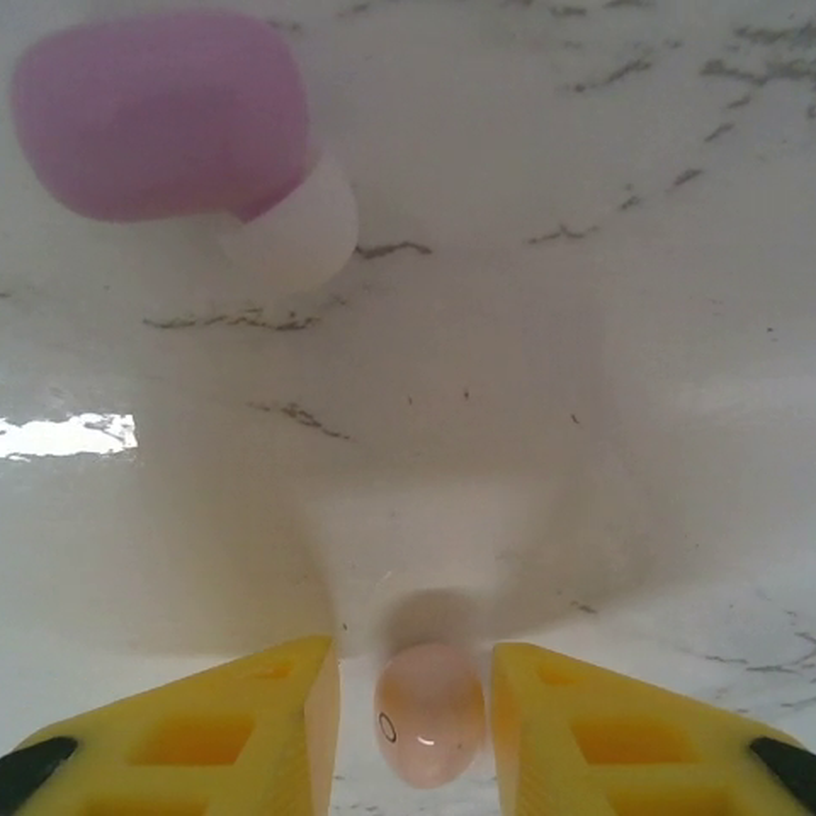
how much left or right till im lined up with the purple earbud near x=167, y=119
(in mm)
My estimate is 18 millimeters left.
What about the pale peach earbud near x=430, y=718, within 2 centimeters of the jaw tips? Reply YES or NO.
YES
